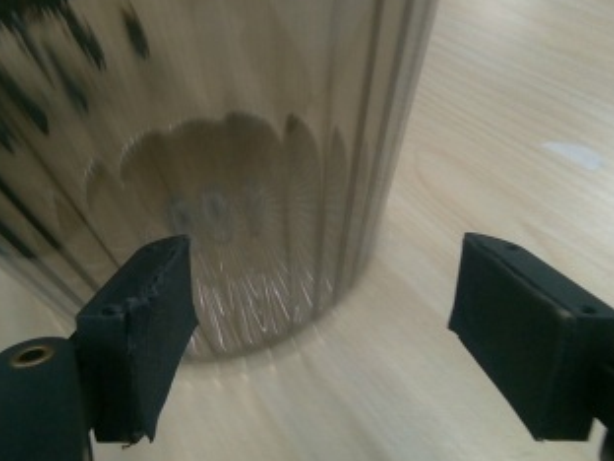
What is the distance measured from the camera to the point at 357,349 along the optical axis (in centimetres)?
17.5

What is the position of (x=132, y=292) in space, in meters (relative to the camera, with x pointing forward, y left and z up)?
(0.071, 0.030, -0.011)

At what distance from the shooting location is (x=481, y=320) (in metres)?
0.092

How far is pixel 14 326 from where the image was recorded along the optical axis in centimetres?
18.4

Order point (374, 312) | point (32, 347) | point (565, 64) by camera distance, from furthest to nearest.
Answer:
1. point (565, 64)
2. point (374, 312)
3. point (32, 347)

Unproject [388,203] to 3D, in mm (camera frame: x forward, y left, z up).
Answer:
(223, -42, 14)

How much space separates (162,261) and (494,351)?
69 mm

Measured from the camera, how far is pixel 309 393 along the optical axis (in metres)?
0.164

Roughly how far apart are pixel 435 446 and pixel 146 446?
0.104 meters

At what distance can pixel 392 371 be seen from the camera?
169 mm

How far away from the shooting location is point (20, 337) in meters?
0.180

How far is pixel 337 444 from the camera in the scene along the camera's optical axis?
153mm

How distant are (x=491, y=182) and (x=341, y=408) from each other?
0.144m

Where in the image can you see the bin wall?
[245, 142]

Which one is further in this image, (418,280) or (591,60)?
(591,60)

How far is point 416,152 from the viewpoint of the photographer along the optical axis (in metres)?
0.247

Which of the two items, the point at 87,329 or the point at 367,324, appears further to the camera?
the point at 367,324

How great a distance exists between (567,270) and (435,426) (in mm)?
97
